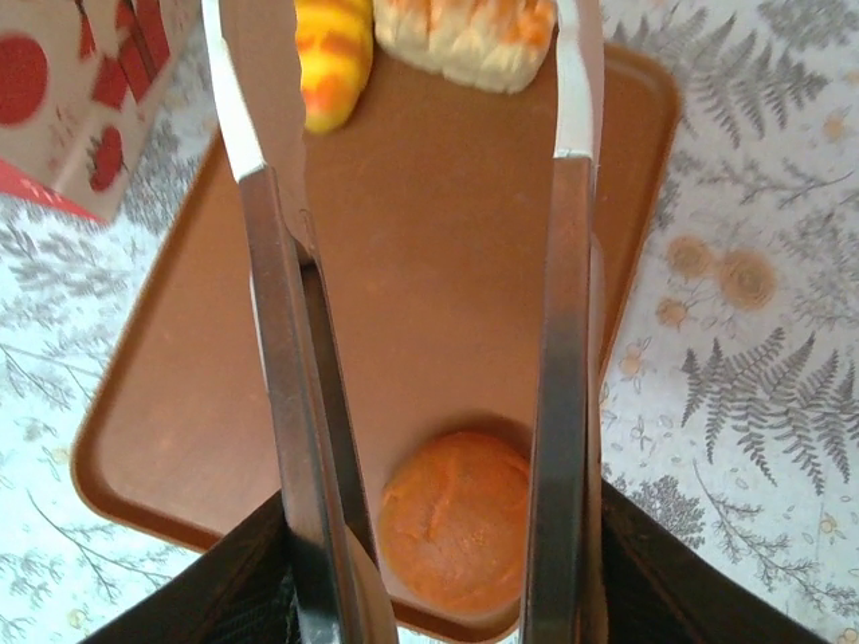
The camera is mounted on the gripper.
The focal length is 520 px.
Picture-wise, does getting the tray at <431, 231> to the croissant at <487, 46> require moving it down or up?
A) down B) up
B
Quick one: is the croissant at <487, 46> right or left of the gripper in the frame?
A) right B) left
A
